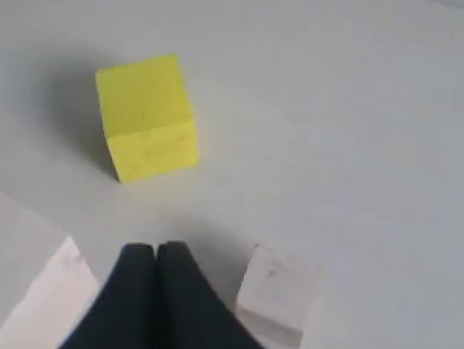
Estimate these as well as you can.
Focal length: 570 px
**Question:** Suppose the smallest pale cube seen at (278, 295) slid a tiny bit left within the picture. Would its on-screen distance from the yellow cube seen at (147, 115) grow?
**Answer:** no

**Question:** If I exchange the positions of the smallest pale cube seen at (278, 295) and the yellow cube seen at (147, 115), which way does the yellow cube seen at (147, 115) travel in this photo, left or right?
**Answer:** right

